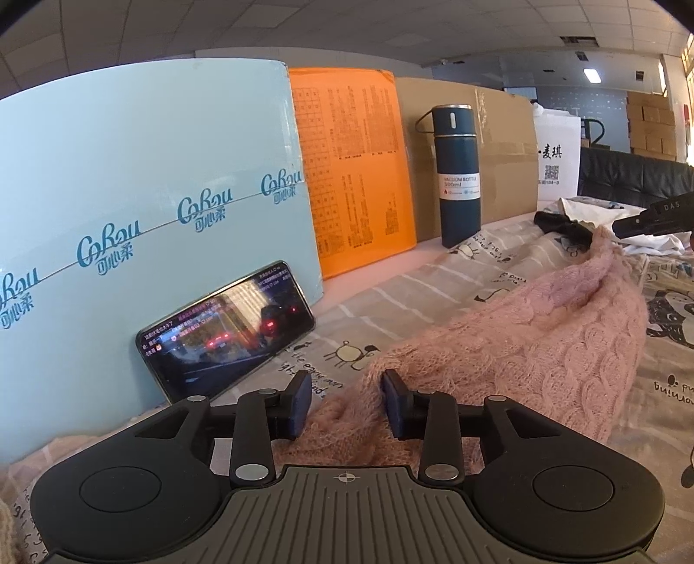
What's the as-the-crow-flies distance from the printed sheet at [391, 300] to the surface at [231, 95]? Report lengths in meters. Just the number. If something is missing from the image, reply "null". 0.261
For this image, determine the depth of the phone. Report lengths in meters. Just the number. If something is missing from the image, reply "null". 0.256
Locate the blue box with one point. If something is missing from the image, reply "null". [130, 195]
Judging from the image, how far is the surface at [379, 63] from the surface at [568, 185]? Report lengths in meters. Just the number. 5.095
i need the depth for the surface at [338, 120]
Report lengths in meters. Just the number. 0.379
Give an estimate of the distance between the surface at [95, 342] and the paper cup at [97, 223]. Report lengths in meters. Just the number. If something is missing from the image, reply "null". null
